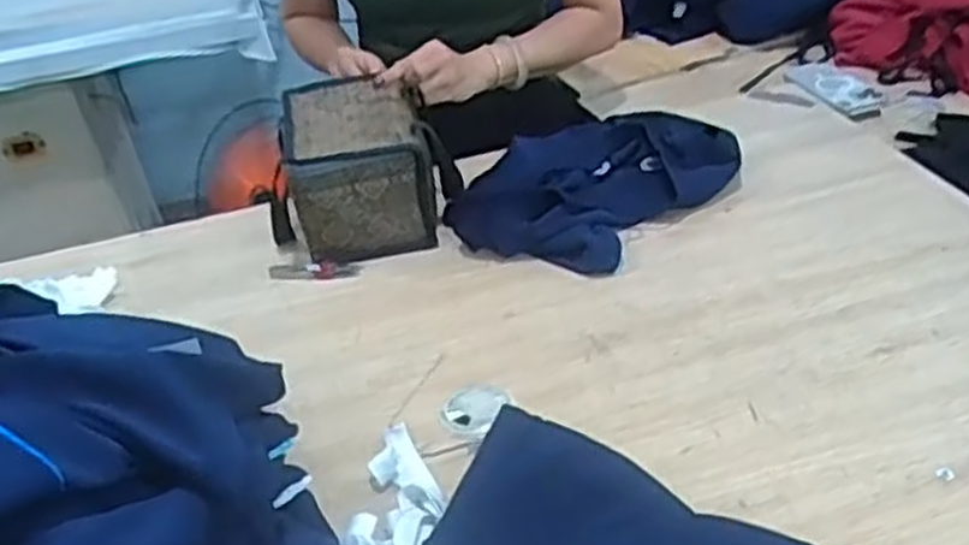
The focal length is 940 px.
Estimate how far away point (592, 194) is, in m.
1.07
